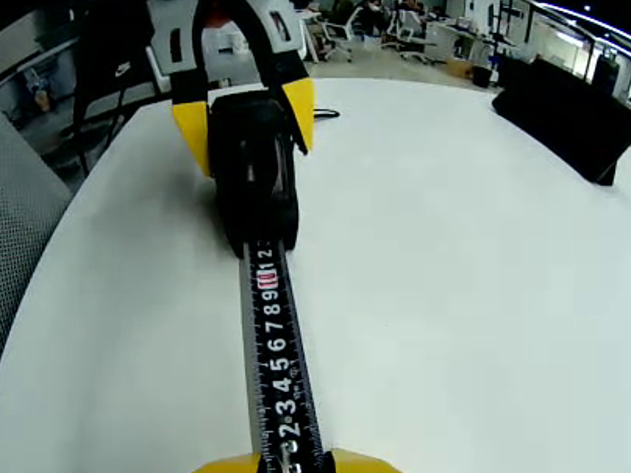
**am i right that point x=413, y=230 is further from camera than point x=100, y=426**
yep

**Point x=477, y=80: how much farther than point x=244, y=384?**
3.71 meters

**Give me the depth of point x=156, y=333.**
0.15 meters

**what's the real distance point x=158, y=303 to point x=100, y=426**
0.08 meters

